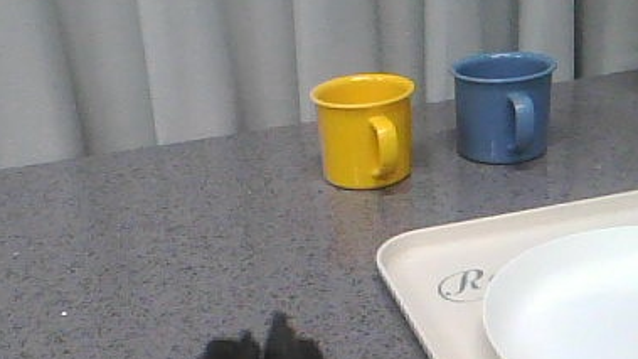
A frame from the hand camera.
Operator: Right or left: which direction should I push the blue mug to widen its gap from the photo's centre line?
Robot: right
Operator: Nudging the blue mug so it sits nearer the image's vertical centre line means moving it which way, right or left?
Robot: left
